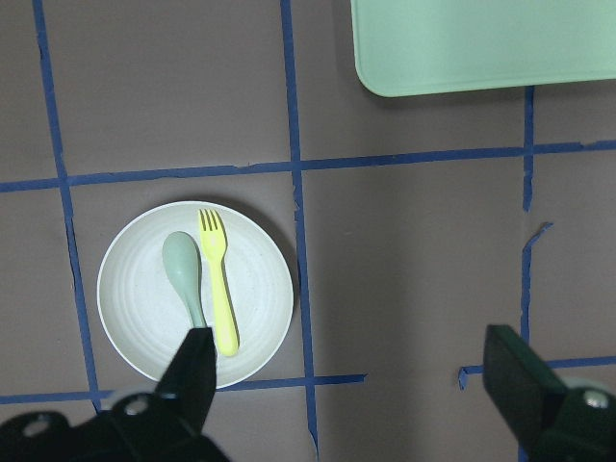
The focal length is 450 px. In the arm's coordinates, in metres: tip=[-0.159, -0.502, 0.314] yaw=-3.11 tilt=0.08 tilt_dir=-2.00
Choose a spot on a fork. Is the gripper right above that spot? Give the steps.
Fork: pixel (210, 223)
Where the gripper would land: (323, 225)
Offset right in the picture ≈ -0.119 m
Offset up in the picture ≈ 0.005 m
Picture right, in the arm's axes = (cos(yaw), sin(yaw)) = (cos(-3.11), sin(-3.11)) = (-1.000, -0.032)
Picture up, in the arm's axes = (-sin(yaw), cos(yaw)) = (0.032, -1.000)
Move = offset right × picture right + offset up × picture up = -0.119 × (-1.000, -0.032) + 0.005 × (0.032, -1.000) = (0.119, -0.001) m
Target = tip + move = (-0.159, -0.502) + (0.119, -0.001) = (-0.040, -0.503) m
Length of the move = √(0.119² + (-0.001)²) = 0.119 m
Lined up (within 0.02 m)? 0.119 ≥ 0.02, so no
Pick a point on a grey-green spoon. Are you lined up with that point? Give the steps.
Grey-green spoon: pixel (180, 254)
Where the gripper would land: (323, 225)
Offset right in the picture ≈ -0.152 m
Offset up in the picture ≈ -0.028 m
Picture right, in the arm's axes = (cos(yaw), sin(yaw)) = (cos(-3.11), sin(-3.11)) = (-1.000, -0.032)
Picture up, in the arm's axes = (-sin(yaw), cos(yaw)) = (0.032, -1.000)
Move = offset right × picture right + offset up × picture up = -0.152 × (-1.000, -0.032) + (-0.028) × (0.032, -1.000) = (0.151, 0.033) m
Target = tip + move = (-0.159, -0.502) + (0.151, 0.033) = (-0.008, -0.469) m
Length of the move = √(0.151² + 0.033²) = 0.155 m
Lined up (within 0.02 m)? 0.155 ≥ 0.02, so no
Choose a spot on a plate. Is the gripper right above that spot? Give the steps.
Plate: pixel (144, 315)
Where the gripper would land: (323, 225)
Offset right in the picture ≈ -0.196 m
Offset up in the picture ≈ -0.095 m
Picture right, in the arm's axes = (cos(yaw), sin(yaw)) = (cos(-3.11), sin(-3.11)) = (-1.000, -0.032)
Picture up, in the arm's axes = (-sin(yaw), cos(yaw)) = (0.032, -1.000)
Move = offset right × picture right + offset up × picture up = -0.196 × (-1.000, -0.032) + (-0.095) × (0.032, -1.000) = (0.193, 0.101) m
Target = tip + move = (-0.159, -0.502) + (0.193, 0.101) = (0.034, -0.401) m
Length of the move = √(0.193² + 0.101²) = 0.218 m
Lined up (within 0.02 m)? 0.218 ≥ 0.02, so no
